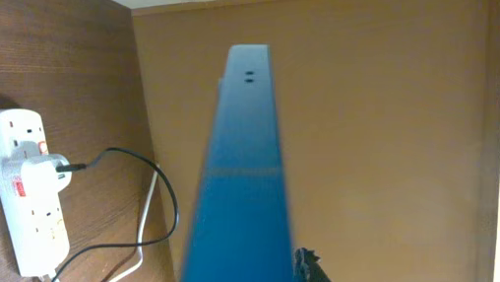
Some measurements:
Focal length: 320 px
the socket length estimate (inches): 8.2
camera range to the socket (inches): 13.9
